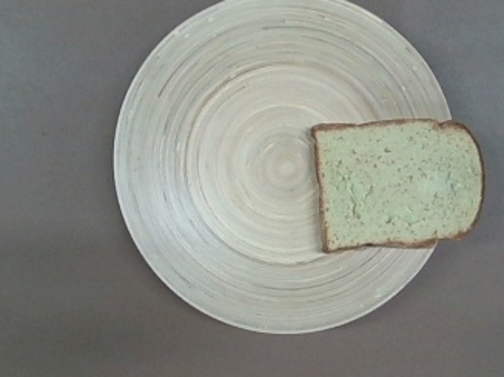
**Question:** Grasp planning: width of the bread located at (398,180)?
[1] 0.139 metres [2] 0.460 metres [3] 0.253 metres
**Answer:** [1] 0.139 metres

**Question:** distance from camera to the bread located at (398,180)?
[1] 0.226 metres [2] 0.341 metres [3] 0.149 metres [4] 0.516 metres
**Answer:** [4] 0.516 metres

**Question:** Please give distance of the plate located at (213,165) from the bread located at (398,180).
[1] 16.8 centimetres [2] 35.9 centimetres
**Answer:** [1] 16.8 centimetres

